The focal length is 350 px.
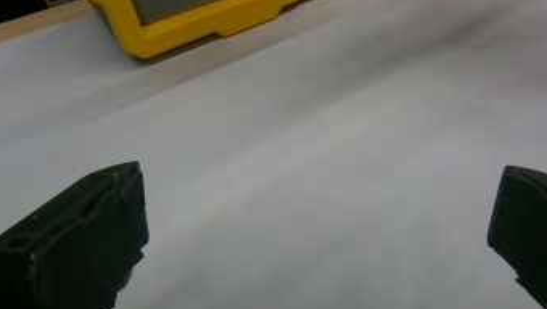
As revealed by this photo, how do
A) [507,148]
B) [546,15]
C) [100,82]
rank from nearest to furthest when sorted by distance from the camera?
[507,148]
[100,82]
[546,15]

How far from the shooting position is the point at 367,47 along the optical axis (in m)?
0.267

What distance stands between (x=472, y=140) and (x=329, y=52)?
122 mm

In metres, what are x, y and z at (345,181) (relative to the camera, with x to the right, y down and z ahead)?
(0.038, 0.014, 0.185)

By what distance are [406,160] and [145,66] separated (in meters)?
0.201

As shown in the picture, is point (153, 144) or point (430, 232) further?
point (153, 144)

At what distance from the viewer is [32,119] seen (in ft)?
0.783

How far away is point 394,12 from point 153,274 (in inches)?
10.93

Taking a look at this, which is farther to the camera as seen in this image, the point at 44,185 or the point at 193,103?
the point at 193,103

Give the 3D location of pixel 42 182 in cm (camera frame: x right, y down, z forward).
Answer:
(-13.1, 1.6, 20.1)

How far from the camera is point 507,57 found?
9.77 inches

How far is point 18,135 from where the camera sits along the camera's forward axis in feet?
0.751

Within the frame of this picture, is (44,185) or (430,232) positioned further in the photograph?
(44,185)

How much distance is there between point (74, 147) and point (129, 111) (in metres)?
0.040

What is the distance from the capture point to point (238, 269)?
0.157 m

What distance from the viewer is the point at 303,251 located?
160mm

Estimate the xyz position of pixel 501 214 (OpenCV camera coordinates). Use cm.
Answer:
(4.8, 1.3, 7.1)

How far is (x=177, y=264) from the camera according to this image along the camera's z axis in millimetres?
161

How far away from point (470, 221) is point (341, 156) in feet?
0.237

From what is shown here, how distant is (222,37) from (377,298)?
0.756 ft

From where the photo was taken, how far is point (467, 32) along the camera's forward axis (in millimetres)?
272

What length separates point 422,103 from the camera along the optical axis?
221 mm

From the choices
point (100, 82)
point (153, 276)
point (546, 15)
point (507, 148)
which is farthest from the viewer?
point (546, 15)
